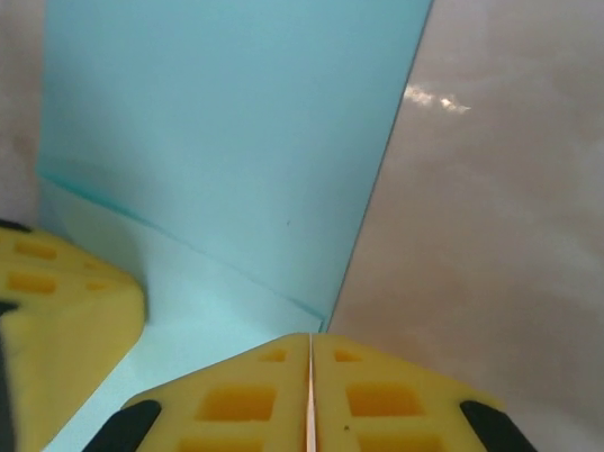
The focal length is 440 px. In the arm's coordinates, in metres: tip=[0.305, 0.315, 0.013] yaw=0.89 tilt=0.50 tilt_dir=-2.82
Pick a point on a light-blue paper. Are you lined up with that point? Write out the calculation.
Light-blue paper: at (231, 50)
Where the gripper would land: (322, 342)
Gap right in the image ~ -0.020 m
Gap up in the image ~ 0.063 m
Image right, in the arm's axes = (cos(yaw), sin(yaw)) = (cos(0.89), sin(0.89)) = (0.629, 0.777)
Image up, in the arm's axes = (-sin(yaw), cos(yaw)) = (-0.777, 0.629)
Move = gap right * image right + gap up * image up = -0.020 * (0.629, 0.777) + 0.063 * (-0.777, 0.629) = (-0.062, 0.024) m
New position = tip + move = (0.305, 0.315) + (-0.062, 0.024) = (0.243, 0.339) m
Length of the move = sqrt((-0.062)**2 + 0.024**2) = 0.066 m
Lined up (within 0.02 m)? 0.066 >= 0.02, so no
